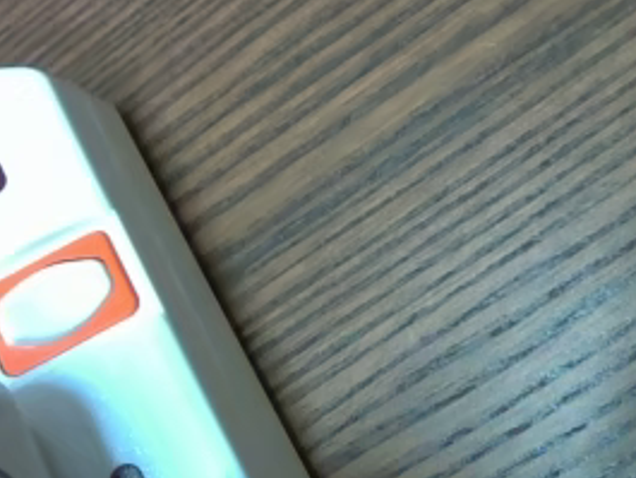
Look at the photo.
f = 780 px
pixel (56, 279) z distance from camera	12.8 cm.
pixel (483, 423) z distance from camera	11.7 cm.
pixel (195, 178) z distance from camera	15.0 cm.
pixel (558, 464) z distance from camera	11.1 cm.
